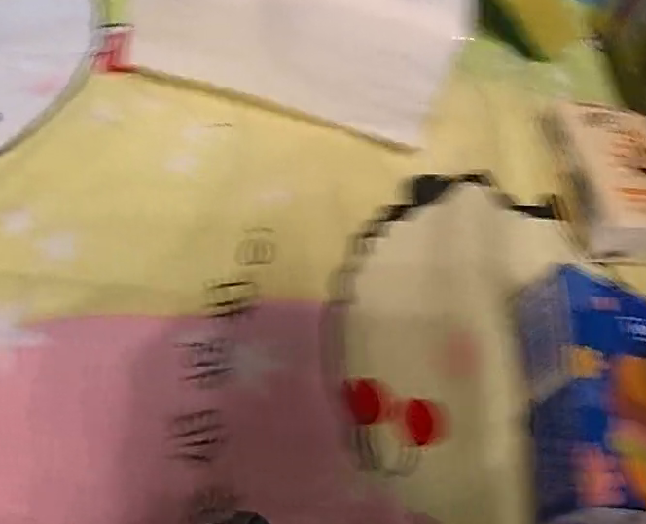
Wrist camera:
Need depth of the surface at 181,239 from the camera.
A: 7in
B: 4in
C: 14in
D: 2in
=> A
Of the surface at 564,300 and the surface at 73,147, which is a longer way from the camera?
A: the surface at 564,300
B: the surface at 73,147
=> B
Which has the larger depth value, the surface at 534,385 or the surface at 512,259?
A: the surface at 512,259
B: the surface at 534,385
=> A
